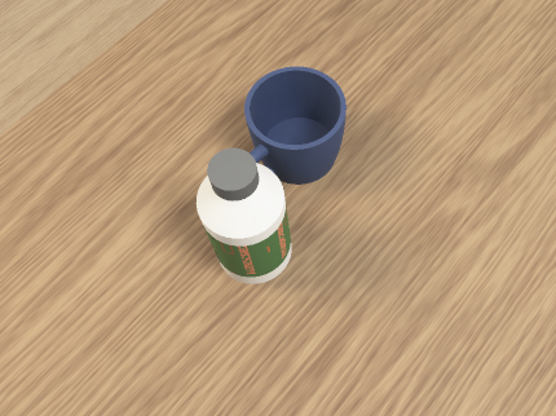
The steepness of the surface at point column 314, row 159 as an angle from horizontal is 86°.
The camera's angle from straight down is 28°.
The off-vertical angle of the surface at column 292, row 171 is 7°.
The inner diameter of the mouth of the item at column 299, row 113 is 6.9 cm.
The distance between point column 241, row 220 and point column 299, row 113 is 16.7 cm.
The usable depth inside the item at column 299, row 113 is 5.4 cm.
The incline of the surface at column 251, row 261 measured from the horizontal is 90°.
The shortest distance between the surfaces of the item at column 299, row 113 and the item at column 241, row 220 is 0.5 cm.
